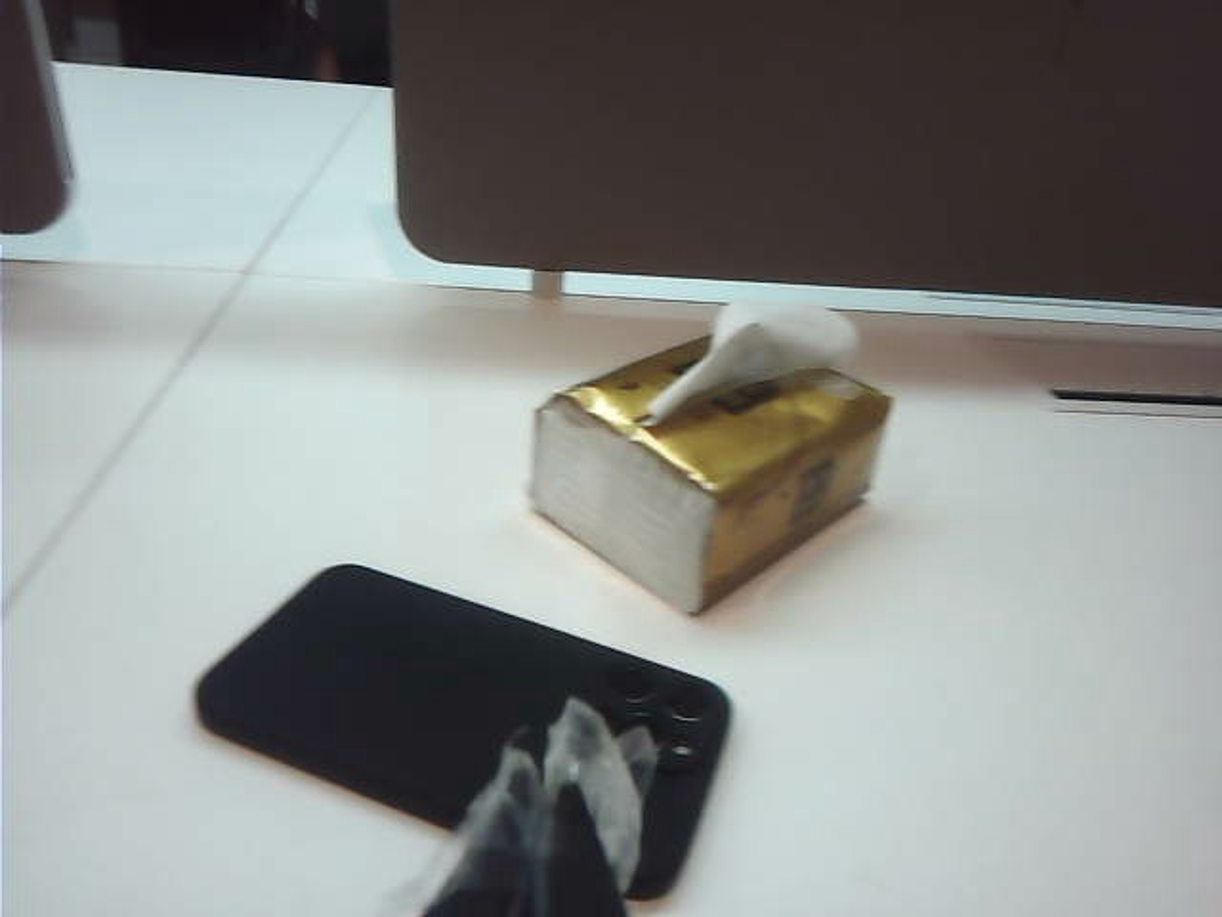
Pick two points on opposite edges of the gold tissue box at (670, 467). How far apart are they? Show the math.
Physical size ≈ 14.4 cm
Opposite edges: (535, 433), (840, 512)
Size in pixels = √((840 − 535)² + (512 − 433)²) = 315 px
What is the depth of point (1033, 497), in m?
0.44
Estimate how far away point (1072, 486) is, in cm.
45.8
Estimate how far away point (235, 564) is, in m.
0.34
